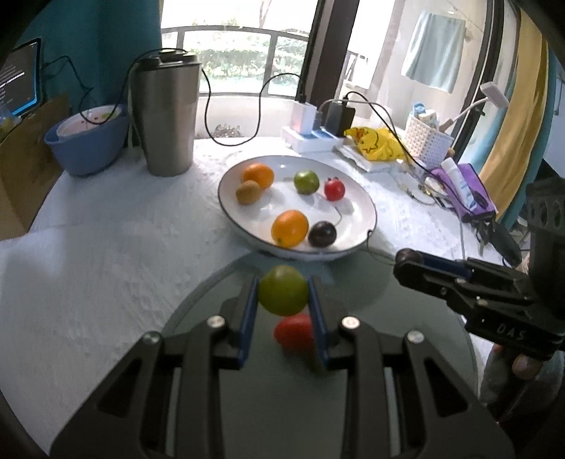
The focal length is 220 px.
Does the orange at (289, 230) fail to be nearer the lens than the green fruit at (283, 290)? yes
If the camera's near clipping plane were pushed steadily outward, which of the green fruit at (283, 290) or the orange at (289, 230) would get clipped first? the green fruit
